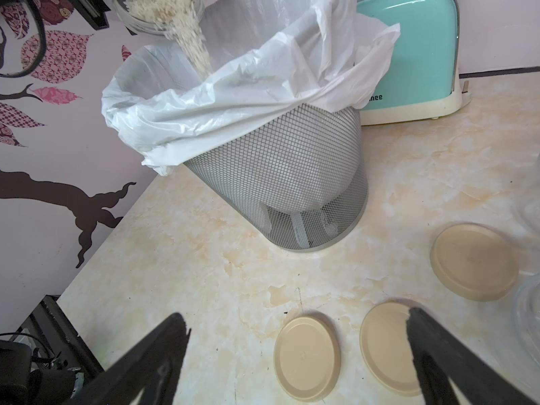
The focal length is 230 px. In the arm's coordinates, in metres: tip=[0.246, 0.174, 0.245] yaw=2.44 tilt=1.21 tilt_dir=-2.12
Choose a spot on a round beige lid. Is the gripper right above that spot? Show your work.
Round beige lid: at (386, 352)
Spot straight below the gripper: (372, 378)
Error right in the picture ≈ 0.022 m
Error up in the picture ≈ 0.019 m
Picture right, in the arm's axes = (cos(yaw), sin(yaw)) = (cos(2.44), sin(2.44)) = (-0.764, 0.645)
Picture up, in the arm's axes = (-sin(yaw), cos(yaw)) = (-0.645, -0.764)
Move = error right * picture right + error up * picture up = 0.022 * (-0.764, 0.645) + 0.019 * (-0.645, -0.764) = (-0.029, 0.000) m
Target = tip + move = (0.246, 0.174) + (-0.029, 0.000) = (0.217, 0.174) m
Distance to move = sqrt((-0.029)^2 + 0.000^2) = 0.029 m
Lined up (within 0.02 m)? 0.029 >= 0.02, so no
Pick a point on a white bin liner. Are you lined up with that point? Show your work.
White bin liner: at (321, 63)
Spot straight below the gripper: (372, 378)
Error right in the picture ≈ 0.029 m (measured parallel to the ground, though from here the point appears left of the landing spot)
Error up in the picture ≈ 0.146 m
Picture right, in the arm's axes = (cos(yaw), sin(yaw)) = (cos(2.44), sin(2.44)) = (-0.764, 0.645)
Picture up, in the arm's axes = (-sin(yaw), cos(yaw)) = (-0.645, -0.764)
Move = error right * picture right + error up * picture up = 0.029 * (-0.764, 0.645) + 0.146 * (-0.645, -0.764) = (-0.116, -0.093) m
Target = tip + move = (0.246, 0.174) + (-0.116, -0.093) = (0.130, 0.081) m
Distance to move = sqrt((-0.116)^2 + (-0.093)^2) = 0.149 m
Lined up (within 0.02 m)? 0.149 >= 0.02, so no
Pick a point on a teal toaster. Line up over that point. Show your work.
Teal toaster: at (418, 91)
Spot straight below the gripper: (372, 378)
Error right in the picture ≈ 0.160 m
Error up in the picture ≈ 0.353 m
Picture right, in the arm's axes = (cos(yaw), sin(yaw)) = (cos(2.44), sin(2.44)) = (-0.764, 0.645)
Picture up, in the arm's axes = (-sin(yaw), cos(yaw)) = (-0.645, -0.764)
Move = error right * picture right + error up * picture up = 0.160 * (-0.764, 0.645) + 0.353 * (-0.645, -0.764) = (-0.350, -0.166) m
Target = tip + move = (0.246, 0.174) + (-0.350, -0.166) = (-0.104, 0.008) m
Distance to move = sqrt((-0.350)^2 + (-0.166)^2) = 0.387 m
Lined up before the move (within 0.02 m)? 0.387 >= 0.02, so no
